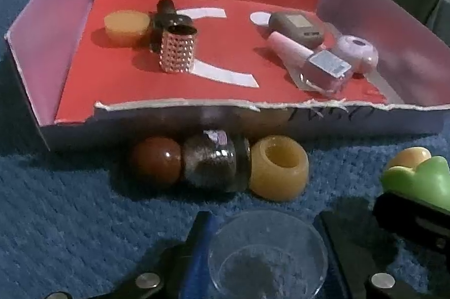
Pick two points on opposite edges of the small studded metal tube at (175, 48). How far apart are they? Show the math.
Real span ~ 2.3 cm
Edge pixels: (161, 46), (195, 51)
Apparent span = sqrt((195 - 161)**2 + (51 - 46)**2) = 34 px
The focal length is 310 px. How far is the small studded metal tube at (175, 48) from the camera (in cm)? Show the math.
Distance from the camera = focal length * real span / apparent span = 310 * 2.3 / 34 = 21.0 cm
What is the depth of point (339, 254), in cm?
8.9
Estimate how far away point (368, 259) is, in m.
0.09
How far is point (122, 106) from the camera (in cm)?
11.9
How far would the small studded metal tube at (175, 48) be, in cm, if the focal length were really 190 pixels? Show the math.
Distance from the camera = focal length * real span / apparent span = 190 * 2.3 / 34 = 12.9 cm
